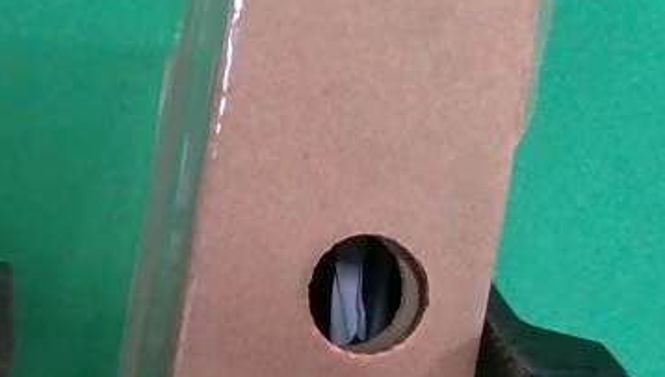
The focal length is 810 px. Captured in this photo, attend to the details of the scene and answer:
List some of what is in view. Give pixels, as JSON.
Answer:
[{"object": "box", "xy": [355, 43]}]

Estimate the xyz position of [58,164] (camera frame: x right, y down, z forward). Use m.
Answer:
(-0.115, -0.011, 0.328)

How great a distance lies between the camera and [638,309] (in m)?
0.39

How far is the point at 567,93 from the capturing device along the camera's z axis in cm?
39.1

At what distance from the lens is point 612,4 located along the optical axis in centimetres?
39.7

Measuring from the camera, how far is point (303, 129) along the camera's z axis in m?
0.12

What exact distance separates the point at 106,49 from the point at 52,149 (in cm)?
4.8

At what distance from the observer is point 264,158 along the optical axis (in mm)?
123

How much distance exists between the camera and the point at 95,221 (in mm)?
329

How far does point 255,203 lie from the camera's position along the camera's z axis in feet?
0.40

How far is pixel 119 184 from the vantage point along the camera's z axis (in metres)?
0.33

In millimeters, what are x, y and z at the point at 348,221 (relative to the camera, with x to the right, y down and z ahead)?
(2, 5, 126)

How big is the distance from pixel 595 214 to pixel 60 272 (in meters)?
0.24
